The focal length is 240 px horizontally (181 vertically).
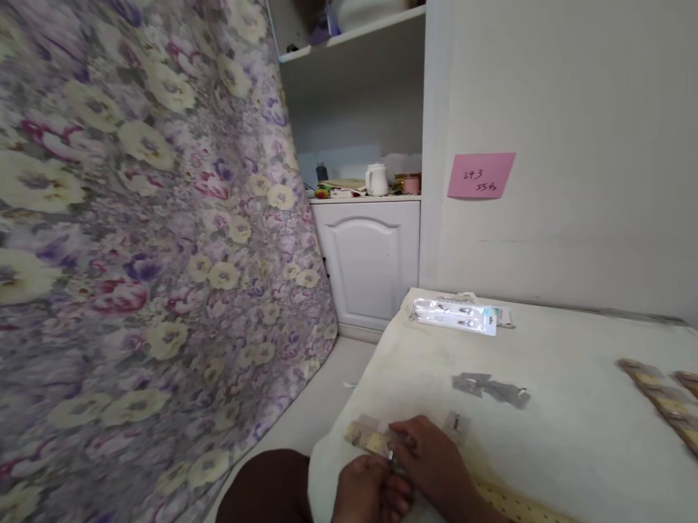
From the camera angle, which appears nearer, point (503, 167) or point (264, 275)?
point (503, 167)

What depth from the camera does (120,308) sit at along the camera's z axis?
447mm

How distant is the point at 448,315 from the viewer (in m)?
0.645

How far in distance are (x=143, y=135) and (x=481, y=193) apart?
76.0 centimetres

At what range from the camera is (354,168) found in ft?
3.876

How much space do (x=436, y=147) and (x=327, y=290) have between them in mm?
771

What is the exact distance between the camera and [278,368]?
0.917 m

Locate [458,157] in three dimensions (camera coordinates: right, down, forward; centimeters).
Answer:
(28.6, -35.8, 59.7)

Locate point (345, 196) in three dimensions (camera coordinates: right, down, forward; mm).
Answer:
(-11, -307, 842)

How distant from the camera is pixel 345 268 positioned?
3.235 feet

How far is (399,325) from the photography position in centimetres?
65.3

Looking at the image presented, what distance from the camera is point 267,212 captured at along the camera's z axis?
2.514 feet

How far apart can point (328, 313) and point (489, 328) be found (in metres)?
0.667

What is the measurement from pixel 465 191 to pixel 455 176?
61 millimetres

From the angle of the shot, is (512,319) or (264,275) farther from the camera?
(264,275)

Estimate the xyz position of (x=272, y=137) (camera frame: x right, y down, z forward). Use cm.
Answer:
(-21.9, -47.4, 68.8)

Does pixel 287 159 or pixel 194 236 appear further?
pixel 287 159

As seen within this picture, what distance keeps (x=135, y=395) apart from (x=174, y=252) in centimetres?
38.5

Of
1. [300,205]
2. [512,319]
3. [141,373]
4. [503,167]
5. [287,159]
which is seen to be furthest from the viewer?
[300,205]

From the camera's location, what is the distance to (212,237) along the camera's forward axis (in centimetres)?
62.2

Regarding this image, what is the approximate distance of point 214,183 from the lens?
586mm

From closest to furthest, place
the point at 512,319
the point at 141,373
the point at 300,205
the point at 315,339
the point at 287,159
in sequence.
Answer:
the point at 141,373
the point at 512,319
the point at 287,159
the point at 300,205
the point at 315,339

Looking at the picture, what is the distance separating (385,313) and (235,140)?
94.7 centimetres
